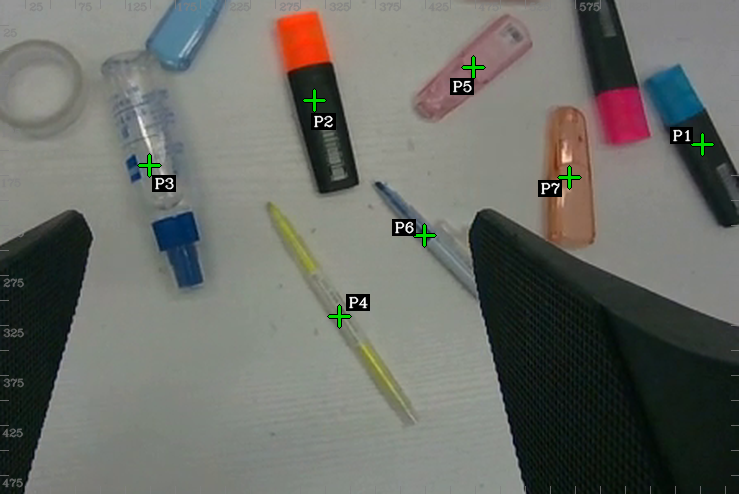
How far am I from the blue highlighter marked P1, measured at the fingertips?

0.355 m

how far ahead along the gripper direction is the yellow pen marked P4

0.088 m

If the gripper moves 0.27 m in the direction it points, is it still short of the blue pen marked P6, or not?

Nope

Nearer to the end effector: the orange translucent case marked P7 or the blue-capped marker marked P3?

The blue-capped marker

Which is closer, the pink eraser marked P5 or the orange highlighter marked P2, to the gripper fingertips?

The orange highlighter

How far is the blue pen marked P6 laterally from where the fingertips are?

Right: 0.077 m

